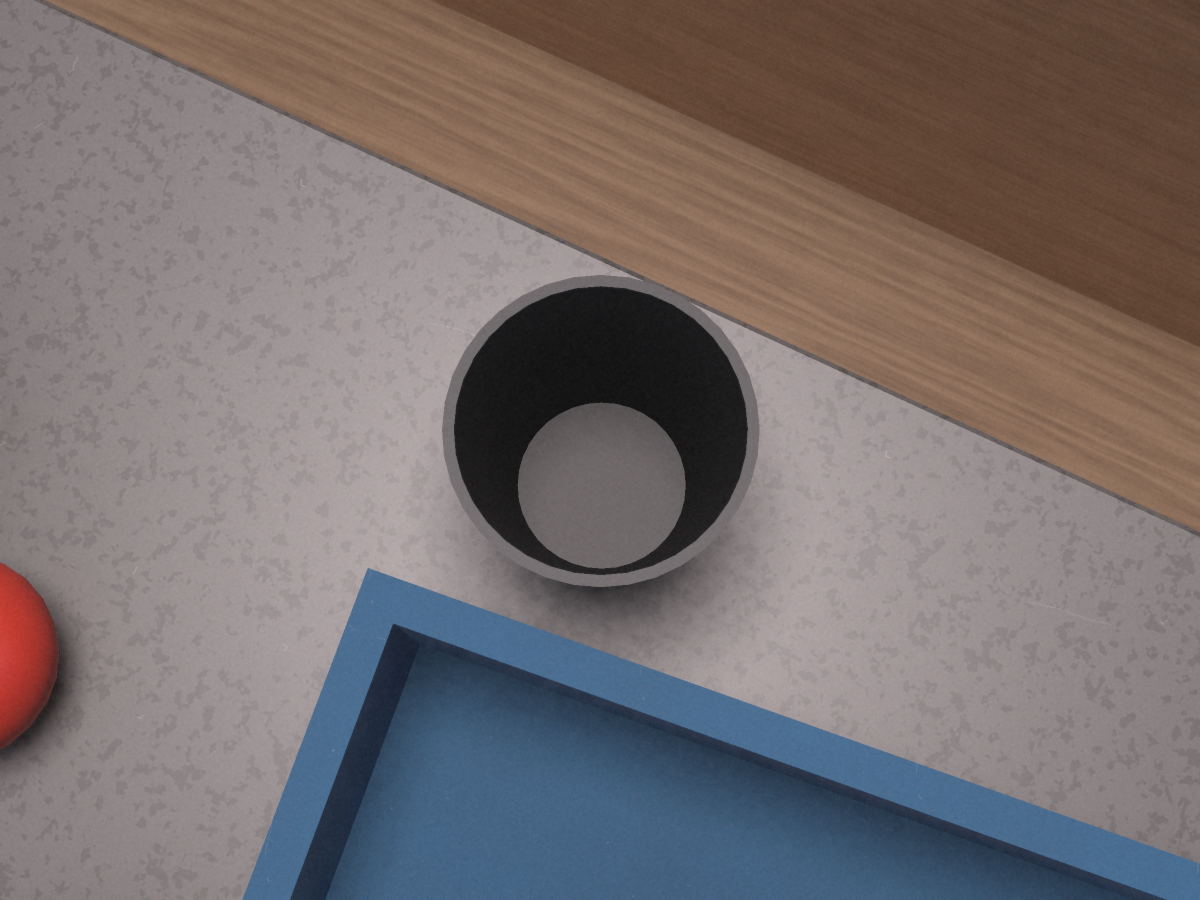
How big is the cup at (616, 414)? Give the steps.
True size ≈ 8.0 cm
Opposite edges: (489, 541), (711, 320)
Apparent size = sqrt((711 - 489)^2 + (541 - 320)^2) = 313 px
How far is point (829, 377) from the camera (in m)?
0.582
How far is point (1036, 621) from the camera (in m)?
0.568
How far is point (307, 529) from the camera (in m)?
0.574
